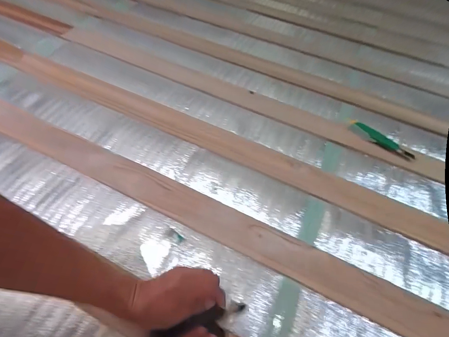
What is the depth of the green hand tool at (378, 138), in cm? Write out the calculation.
Edge pixels: (350, 123), (415, 159)
True size across the view ~ 20.1 cm
Apparent size = sqrt((415 - 350)**2 + (159 - 123)**2) = 74 px
Focal length ~ 250 px
Distance from the camera = focal length * true size / apparent size = 250 * 20.1 / 74 = 67.9 cm
